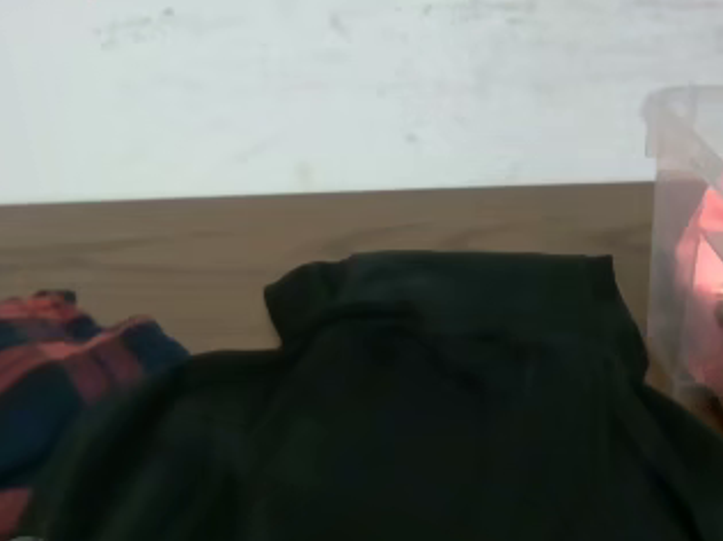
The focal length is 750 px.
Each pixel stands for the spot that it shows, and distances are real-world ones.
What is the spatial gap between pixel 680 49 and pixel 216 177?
1.229 feet

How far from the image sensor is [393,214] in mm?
579

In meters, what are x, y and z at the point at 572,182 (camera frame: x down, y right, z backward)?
(-0.073, 0.176, -0.617)

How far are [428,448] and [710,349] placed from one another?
15.0cm

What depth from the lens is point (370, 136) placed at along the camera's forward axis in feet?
1.96

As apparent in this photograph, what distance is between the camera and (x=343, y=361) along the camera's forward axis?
0.33m

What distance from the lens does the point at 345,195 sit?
61.3 cm

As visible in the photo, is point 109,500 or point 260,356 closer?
point 109,500

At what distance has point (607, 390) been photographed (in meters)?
0.33

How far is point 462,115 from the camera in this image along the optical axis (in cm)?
58.9

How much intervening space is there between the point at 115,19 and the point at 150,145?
0.10 m

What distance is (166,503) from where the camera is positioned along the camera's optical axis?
0.849 feet

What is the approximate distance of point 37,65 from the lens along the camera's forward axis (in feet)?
1.87

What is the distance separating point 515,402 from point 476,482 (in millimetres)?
50

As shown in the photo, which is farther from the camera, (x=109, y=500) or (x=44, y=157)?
(x=44, y=157)

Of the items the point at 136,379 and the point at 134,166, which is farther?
the point at 134,166

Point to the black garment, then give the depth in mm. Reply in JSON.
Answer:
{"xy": [395, 496], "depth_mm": 272}

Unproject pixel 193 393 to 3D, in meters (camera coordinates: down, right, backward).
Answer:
(0.049, -0.066, -0.298)
